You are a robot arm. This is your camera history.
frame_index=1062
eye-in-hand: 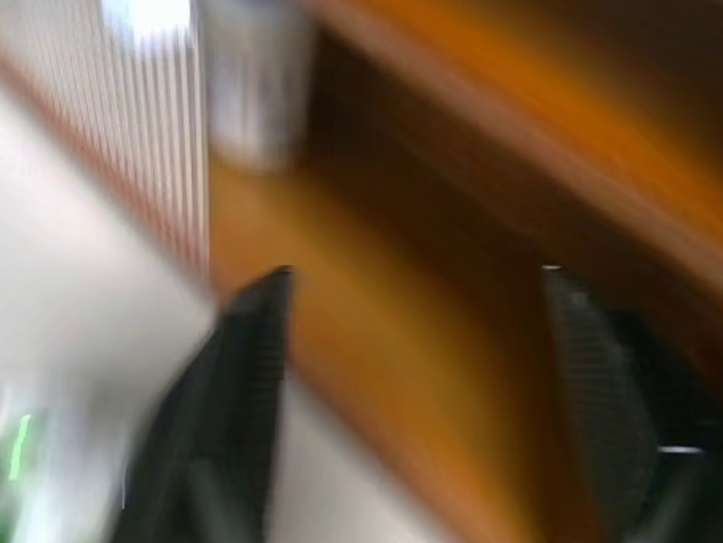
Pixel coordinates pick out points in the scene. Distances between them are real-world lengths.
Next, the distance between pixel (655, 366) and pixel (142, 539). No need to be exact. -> ~3 inches
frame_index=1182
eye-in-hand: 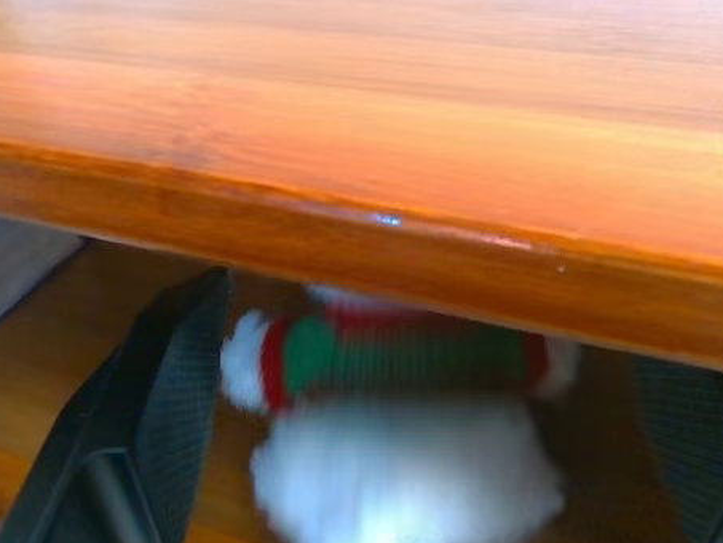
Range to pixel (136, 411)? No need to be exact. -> ~3 inches
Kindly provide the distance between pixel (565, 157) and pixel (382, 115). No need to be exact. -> ~1 inch
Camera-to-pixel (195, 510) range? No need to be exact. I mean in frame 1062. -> ~3 inches
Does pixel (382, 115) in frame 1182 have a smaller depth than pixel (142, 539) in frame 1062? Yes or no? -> no
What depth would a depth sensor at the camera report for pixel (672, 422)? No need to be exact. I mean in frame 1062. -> ~3 inches
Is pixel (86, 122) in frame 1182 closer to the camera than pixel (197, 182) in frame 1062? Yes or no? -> yes
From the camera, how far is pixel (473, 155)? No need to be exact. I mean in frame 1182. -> ~3 inches
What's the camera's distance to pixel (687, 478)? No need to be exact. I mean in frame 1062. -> ~3 inches
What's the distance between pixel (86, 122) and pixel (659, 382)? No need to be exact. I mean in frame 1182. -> ~4 inches
